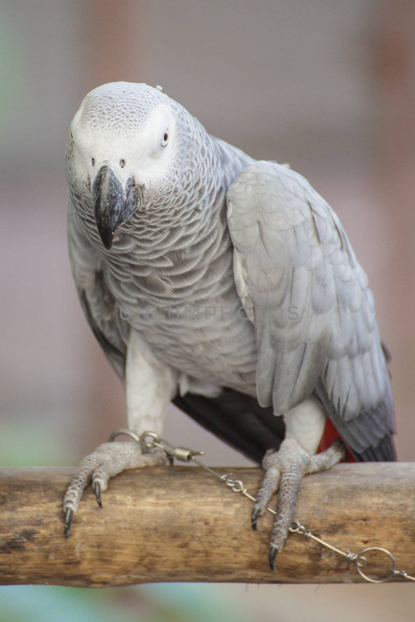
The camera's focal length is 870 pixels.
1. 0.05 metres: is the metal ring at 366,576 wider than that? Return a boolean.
false
